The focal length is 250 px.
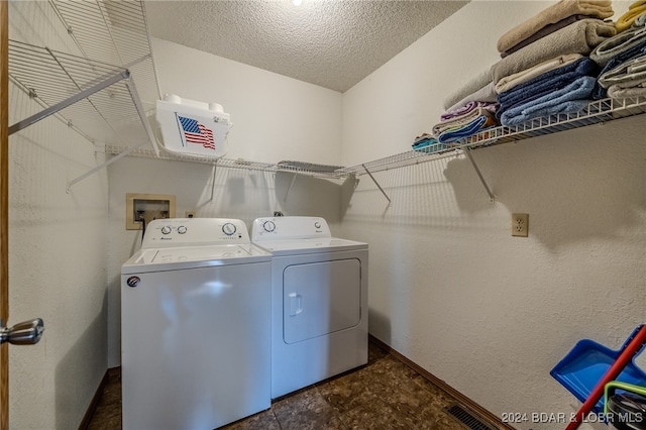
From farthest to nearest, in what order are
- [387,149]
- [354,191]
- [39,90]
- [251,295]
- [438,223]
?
[354,191] → [387,149] → [438,223] → [251,295] → [39,90]

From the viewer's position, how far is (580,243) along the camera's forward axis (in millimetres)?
1061

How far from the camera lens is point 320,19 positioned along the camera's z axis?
5.43ft

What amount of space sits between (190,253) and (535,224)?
71.6 inches

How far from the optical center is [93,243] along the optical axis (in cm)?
144

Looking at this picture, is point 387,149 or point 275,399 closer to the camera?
point 275,399

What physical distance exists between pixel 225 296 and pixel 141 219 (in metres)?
1.04

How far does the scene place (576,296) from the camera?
1.07m

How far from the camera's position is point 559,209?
1128mm

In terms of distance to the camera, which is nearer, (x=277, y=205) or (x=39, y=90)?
(x=39, y=90)

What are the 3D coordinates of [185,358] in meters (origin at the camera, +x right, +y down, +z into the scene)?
(-0.67, 0.70, 1.21)

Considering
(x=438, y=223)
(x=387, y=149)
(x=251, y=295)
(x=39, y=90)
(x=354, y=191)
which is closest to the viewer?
(x=39, y=90)

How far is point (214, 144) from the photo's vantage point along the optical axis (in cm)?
170

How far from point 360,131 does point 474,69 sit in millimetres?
1100

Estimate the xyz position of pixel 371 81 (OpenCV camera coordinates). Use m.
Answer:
(0.45, -1.24, 2.30)

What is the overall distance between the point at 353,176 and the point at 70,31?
2066mm

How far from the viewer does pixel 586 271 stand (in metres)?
1.04

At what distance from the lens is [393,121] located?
2.07 m

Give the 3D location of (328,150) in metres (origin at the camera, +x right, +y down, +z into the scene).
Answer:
(0.06, -0.68, 2.65)

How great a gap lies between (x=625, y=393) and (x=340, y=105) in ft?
8.93

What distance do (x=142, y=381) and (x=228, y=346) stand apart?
0.37 metres

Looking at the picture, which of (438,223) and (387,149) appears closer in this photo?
(438,223)

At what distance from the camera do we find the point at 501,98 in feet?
3.52
